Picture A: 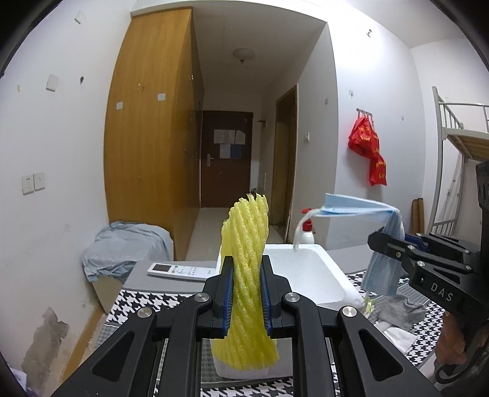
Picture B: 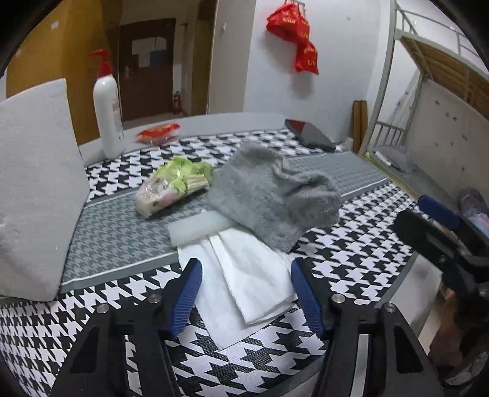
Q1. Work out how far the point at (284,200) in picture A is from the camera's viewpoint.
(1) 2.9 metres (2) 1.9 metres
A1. 1

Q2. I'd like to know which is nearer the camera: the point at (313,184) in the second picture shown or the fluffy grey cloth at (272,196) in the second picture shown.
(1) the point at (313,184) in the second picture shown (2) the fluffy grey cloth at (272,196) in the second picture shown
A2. 1

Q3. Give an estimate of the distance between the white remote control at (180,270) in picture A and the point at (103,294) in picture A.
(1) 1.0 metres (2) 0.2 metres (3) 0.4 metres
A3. 1

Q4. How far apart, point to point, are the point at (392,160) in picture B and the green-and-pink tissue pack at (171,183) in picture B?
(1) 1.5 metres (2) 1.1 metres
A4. 1

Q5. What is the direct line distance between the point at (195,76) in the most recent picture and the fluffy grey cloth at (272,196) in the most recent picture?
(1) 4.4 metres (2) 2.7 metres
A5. 2

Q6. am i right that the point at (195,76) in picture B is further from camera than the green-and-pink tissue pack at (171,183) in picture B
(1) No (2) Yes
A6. 2

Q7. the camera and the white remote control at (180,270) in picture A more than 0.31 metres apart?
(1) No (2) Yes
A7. 2

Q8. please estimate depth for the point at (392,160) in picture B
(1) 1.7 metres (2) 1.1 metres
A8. 2

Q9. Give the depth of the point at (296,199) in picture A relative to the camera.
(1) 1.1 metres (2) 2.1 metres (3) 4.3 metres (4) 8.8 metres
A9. 2

